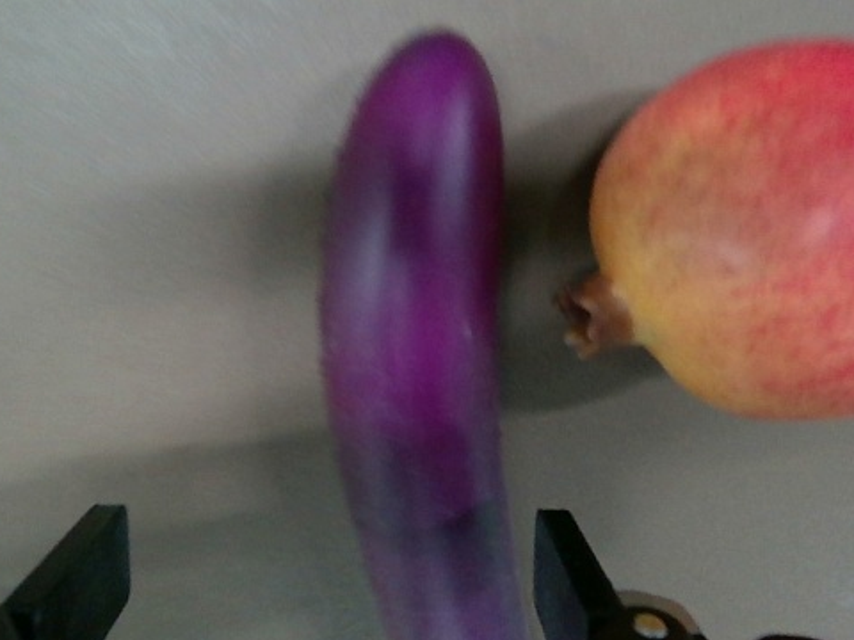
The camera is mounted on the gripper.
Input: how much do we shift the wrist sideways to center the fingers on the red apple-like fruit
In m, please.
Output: Right by 0.079 meters
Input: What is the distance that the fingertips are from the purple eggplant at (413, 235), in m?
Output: About 0.073 meters
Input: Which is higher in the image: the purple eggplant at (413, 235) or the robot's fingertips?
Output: The purple eggplant at (413, 235)
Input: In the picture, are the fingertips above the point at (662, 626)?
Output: Yes
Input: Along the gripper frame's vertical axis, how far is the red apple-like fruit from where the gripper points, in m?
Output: Up by 0.075 meters
